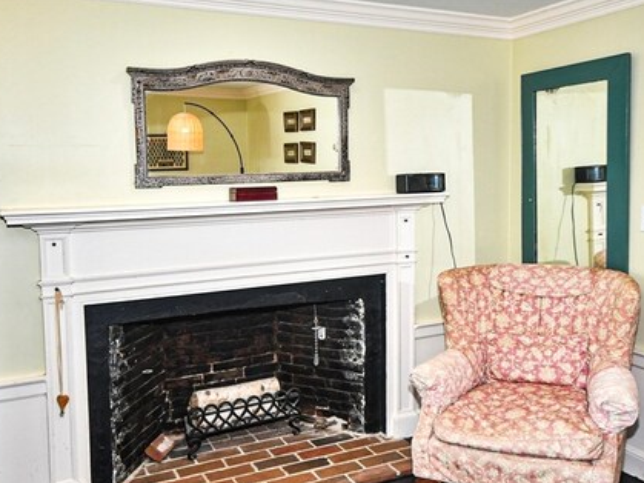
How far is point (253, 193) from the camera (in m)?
3.203
